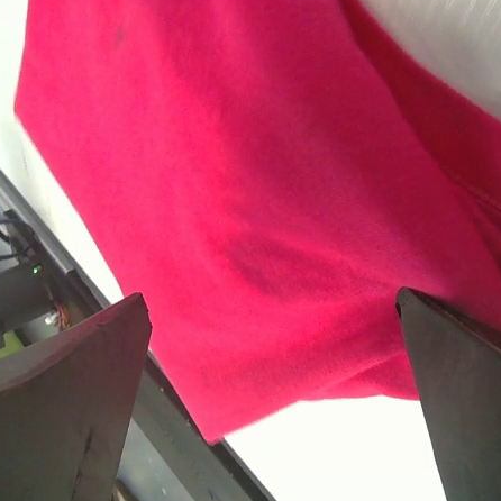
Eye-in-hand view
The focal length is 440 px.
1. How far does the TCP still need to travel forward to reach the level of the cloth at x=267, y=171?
43 mm
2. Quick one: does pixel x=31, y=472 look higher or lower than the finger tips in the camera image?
lower
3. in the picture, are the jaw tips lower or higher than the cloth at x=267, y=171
lower
